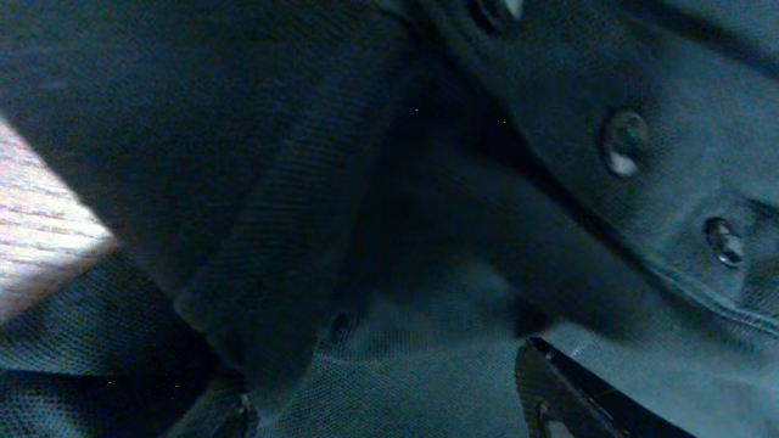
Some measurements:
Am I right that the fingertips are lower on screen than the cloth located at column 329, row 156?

yes

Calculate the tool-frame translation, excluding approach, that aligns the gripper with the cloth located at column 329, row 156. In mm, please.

left by 12 millimetres and up by 48 millimetres

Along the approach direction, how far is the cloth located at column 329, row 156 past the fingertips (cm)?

about 0.7 centimetres

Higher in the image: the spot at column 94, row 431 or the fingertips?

the fingertips

